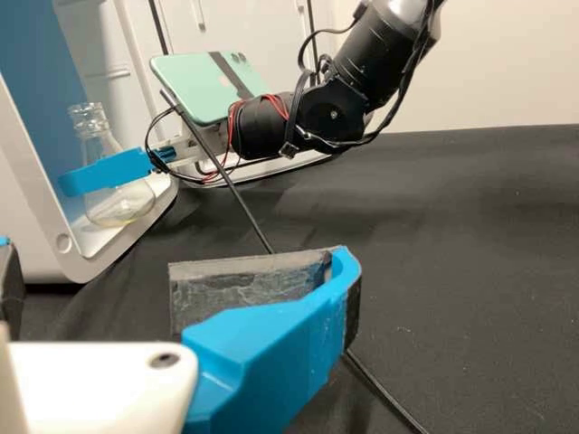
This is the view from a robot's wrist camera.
Q1. From where this photo was taken, how far away is the spot at pixel <205, 250>?
A1. Close to 45.5 centimeters.

Q2. I'm wondering how far the spot at pixel <30, 200> is from the spot at pixel <473, 407>.
A2. About 37.2 centimeters apart.

Q3. In this picture, how far from the camera is the spot at pixel <99, 46>?
A3. Maybe 52.4 centimeters.

Q4. Which of the two, the spot at pixel <473, 407> or the spot at pixel <440, 122>, is further from the camera?
A4. The farther one is the spot at pixel <440, 122>.

Q5. What's the camera's distance to the spot at pixel <545, 372>?
A5. That's 25.1 centimeters.

Q6. Work out how far the spot at pixel <30, 200> is from the camera's viewpoint.
A6. 35.5 centimeters, roughly.

Q7. How far away from the viewer does the spot at pixel <277, 205> sit?
A7. The camera is 53.4 centimeters from the spot at pixel <277, 205>.

